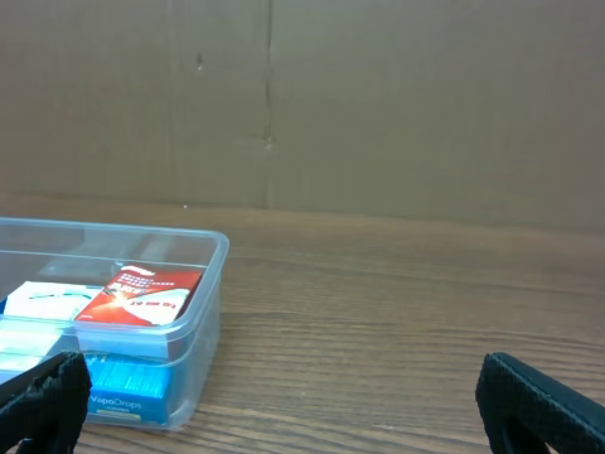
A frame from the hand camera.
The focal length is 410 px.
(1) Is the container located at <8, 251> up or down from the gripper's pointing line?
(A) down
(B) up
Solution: A
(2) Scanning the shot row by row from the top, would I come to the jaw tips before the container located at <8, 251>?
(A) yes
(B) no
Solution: B
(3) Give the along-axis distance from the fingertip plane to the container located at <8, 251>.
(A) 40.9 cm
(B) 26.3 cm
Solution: B
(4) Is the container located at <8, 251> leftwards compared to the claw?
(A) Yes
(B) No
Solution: A
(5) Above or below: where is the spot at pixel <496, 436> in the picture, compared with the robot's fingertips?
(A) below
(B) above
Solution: A
